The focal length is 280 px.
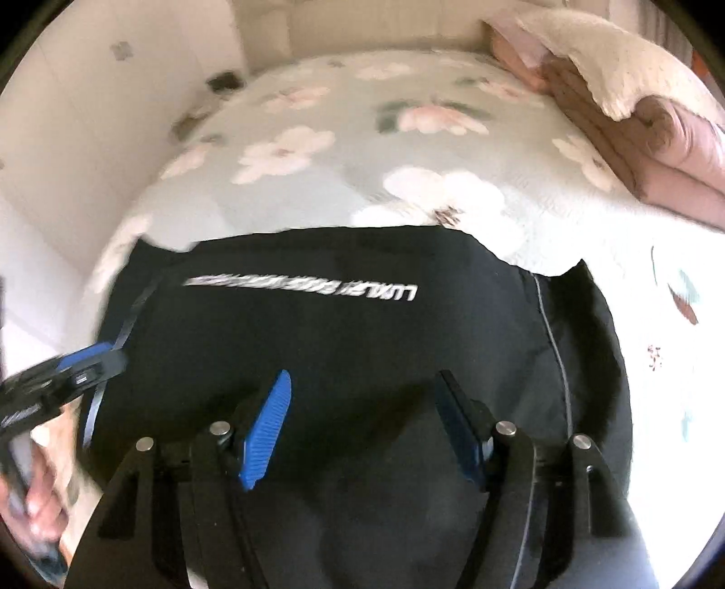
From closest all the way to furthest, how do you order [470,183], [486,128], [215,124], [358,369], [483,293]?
[358,369], [483,293], [470,183], [486,128], [215,124]

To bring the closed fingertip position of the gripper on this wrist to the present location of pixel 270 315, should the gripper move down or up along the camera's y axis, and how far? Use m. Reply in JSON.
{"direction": "up", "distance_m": 0.028}

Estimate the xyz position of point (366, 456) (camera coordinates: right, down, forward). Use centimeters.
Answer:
(0.3, 7.9, 12.7)

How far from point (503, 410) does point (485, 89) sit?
0.782m

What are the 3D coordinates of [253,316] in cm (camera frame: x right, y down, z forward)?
(-7.2, 1.0, 17.6)

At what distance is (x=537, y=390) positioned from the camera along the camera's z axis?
0.507 ft

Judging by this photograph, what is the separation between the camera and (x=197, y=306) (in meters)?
0.188

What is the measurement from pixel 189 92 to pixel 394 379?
1998 millimetres

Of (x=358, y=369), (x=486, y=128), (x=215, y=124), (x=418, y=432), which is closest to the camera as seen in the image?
(x=418, y=432)

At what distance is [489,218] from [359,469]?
30.8 centimetres

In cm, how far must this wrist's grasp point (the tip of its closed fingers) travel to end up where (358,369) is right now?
2.2

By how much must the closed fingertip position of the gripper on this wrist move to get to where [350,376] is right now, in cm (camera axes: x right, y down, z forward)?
(-0.7, 0.5, 2.0)

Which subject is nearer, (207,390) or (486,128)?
(207,390)

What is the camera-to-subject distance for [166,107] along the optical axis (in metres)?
1.005

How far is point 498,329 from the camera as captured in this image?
6.75 inches

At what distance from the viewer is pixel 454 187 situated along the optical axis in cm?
34.1

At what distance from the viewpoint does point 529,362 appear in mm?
166

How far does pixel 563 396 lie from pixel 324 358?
0.168 meters

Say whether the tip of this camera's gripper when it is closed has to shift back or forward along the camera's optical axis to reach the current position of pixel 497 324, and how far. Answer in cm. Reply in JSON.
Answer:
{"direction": "forward", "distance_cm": 4.4}

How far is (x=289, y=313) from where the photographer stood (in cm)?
17.4

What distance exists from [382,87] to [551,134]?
0.438 m

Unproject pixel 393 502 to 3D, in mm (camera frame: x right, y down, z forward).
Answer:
(16, 102, 114)

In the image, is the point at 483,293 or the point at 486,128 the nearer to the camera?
the point at 483,293

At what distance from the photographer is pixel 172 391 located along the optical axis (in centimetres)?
15.7

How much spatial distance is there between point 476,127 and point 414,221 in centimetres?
30.2

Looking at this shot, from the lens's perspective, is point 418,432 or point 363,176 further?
point 363,176

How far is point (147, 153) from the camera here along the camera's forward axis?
0.996 m
